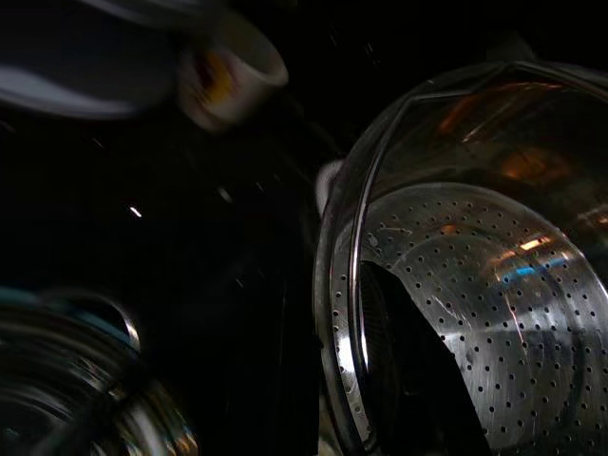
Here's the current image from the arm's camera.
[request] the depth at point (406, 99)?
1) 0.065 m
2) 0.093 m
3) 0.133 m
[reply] 3)
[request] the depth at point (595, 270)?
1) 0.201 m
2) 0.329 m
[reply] 1)
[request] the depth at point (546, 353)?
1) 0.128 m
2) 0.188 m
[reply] 2)
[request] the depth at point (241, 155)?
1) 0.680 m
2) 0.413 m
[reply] 2)
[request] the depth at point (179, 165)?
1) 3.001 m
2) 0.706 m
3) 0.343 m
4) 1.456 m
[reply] 3)
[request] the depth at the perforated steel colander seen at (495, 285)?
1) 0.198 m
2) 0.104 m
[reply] 1)
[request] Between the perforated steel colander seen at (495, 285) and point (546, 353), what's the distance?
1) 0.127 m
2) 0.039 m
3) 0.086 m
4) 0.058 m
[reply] 2)
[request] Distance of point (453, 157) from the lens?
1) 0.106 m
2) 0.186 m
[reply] 2)
